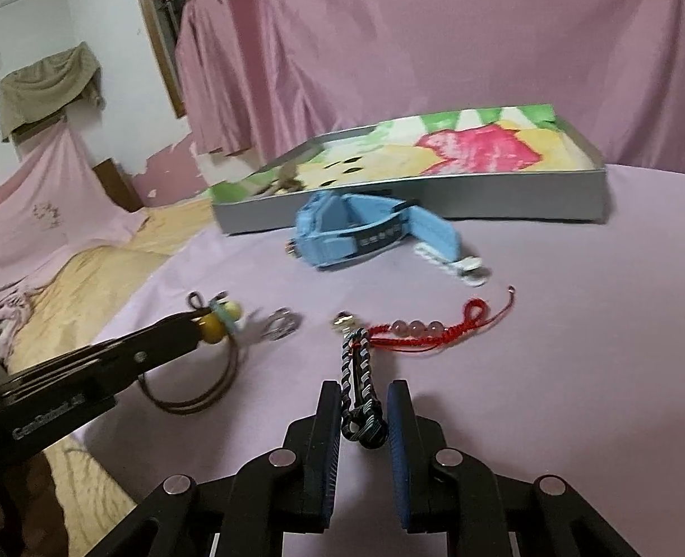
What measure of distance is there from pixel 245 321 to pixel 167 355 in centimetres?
6.2

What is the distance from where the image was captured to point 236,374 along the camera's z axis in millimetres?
171

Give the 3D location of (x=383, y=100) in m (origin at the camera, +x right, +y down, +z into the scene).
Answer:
(0.117, -0.545, 0.950)

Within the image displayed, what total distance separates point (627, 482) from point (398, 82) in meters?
1.075

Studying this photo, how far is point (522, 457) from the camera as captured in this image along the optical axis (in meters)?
0.095

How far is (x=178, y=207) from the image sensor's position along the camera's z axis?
1910 millimetres

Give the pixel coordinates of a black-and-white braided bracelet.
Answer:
(359, 380)

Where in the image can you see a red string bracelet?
[424, 332]

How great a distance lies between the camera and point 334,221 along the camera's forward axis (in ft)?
0.749

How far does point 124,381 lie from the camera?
11.6 cm

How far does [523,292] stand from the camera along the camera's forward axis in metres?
0.160

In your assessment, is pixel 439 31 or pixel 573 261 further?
pixel 439 31

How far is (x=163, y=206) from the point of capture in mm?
2110

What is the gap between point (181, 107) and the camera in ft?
5.171

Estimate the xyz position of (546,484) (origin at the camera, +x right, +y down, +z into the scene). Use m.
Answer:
(0.045, 0.045, 0.056)

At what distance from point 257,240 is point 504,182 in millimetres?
210

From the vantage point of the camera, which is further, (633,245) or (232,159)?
(232,159)

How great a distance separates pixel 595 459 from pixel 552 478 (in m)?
0.049

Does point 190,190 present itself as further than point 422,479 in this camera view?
Yes
